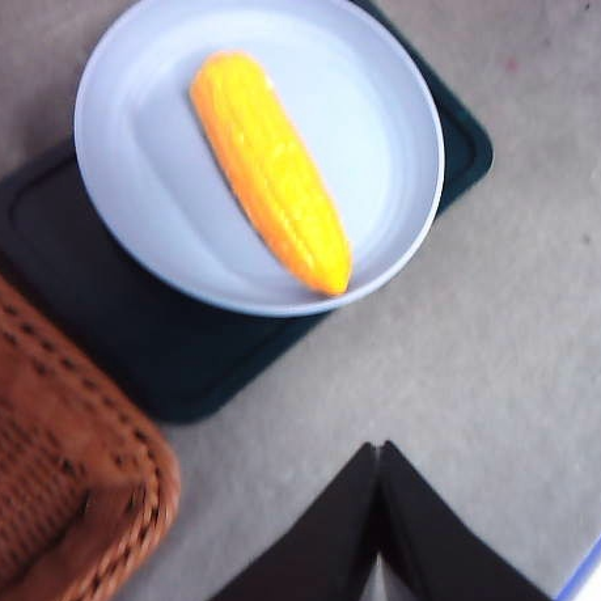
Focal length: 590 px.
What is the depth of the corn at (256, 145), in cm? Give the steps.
Actual size: about 14.7 cm
Edges: (209, 57), (336, 293)
Size in pixels = sqrt((336 - 209)^2 + (293 - 57)^2) = 268 px
Distance = focal length * actual size / size in pixels = 590 * 14.7 / 268 = 32.4 cm
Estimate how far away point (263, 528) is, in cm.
31.5
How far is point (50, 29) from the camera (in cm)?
35.2
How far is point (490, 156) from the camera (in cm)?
40.1
